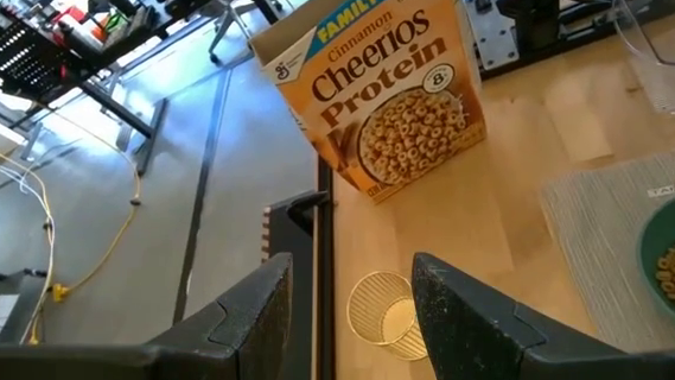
- How far do I need to slide sideways to line up with the bowl at (669, 225)?
A. 33 centimetres right
B. 33 centimetres left
- A.
- Determine the axial distance between the fingertips and the bowl at (669, 225).
A. 24 centimetres
B. 49 centimetres
C. 98 centimetres
- A.
